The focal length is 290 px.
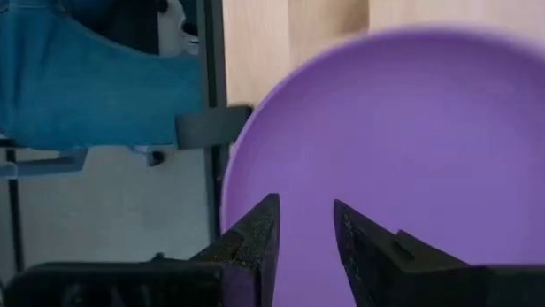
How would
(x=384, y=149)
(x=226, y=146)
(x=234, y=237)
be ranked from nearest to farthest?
1. (x=234, y=237)
2. (x=384, y=149)
3. (x=226, y=146)

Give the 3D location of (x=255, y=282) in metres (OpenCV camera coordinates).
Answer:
(-0.004, 0.028, 0.061)

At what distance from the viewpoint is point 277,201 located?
9.9 centimetres

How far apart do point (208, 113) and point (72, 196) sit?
1.288m

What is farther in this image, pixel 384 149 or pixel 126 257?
pixel 126 257

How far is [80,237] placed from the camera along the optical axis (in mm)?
1190

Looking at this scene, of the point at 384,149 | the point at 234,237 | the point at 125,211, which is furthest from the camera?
the point at 125,211

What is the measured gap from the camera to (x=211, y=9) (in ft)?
0.668

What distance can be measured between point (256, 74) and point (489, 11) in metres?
0.137

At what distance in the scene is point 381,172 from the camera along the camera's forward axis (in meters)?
0.173

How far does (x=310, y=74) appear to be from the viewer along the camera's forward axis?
0.523 ft

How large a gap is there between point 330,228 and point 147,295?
16.0 centimetres

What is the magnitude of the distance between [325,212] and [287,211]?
2.5cm

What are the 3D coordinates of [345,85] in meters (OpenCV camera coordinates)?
(0.042, -0.039, 0.165)

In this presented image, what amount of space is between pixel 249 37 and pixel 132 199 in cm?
106.6

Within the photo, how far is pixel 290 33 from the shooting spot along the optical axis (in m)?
0.186

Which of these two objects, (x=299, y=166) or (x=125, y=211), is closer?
(x=299, y=166)

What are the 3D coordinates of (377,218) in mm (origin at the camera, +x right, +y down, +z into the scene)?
(65, 40, 175)

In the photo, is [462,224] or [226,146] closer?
[462,224]

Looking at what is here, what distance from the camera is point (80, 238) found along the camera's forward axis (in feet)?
3.905

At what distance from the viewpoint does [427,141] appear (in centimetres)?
16.4

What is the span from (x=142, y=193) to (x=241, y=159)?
1022 millimetres

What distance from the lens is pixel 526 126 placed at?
0.455 ft
